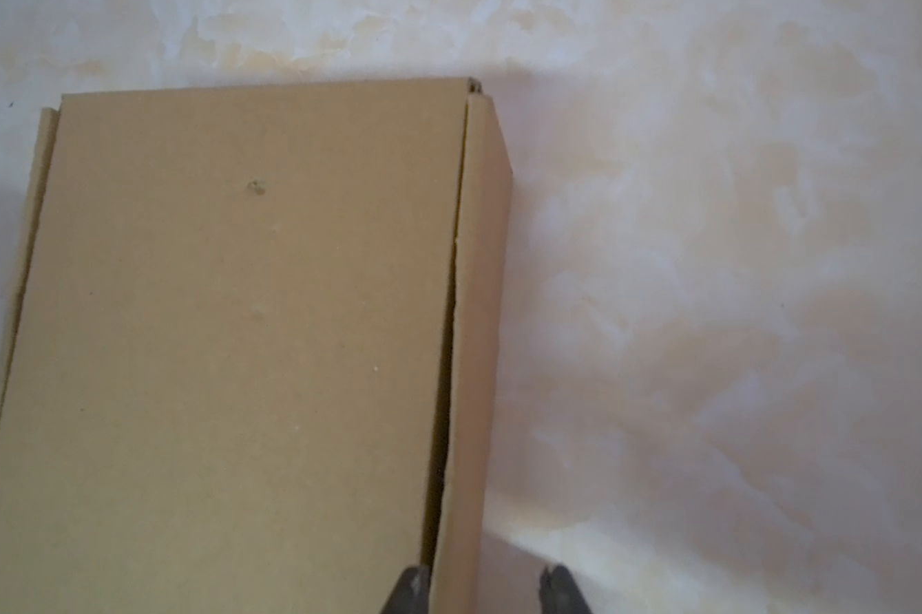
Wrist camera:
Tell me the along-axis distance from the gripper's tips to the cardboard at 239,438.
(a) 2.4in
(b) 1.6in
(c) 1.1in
(b)
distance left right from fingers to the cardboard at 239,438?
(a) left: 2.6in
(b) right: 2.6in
(a)
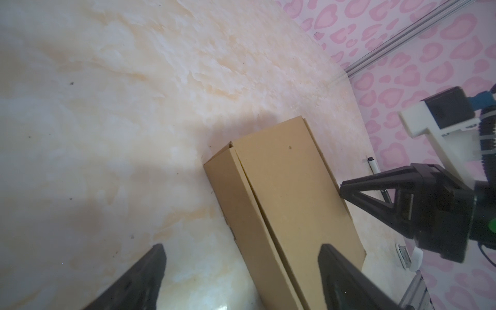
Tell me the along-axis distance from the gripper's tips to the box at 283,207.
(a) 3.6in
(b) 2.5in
(b)
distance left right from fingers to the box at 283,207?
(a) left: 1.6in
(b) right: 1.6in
(b)
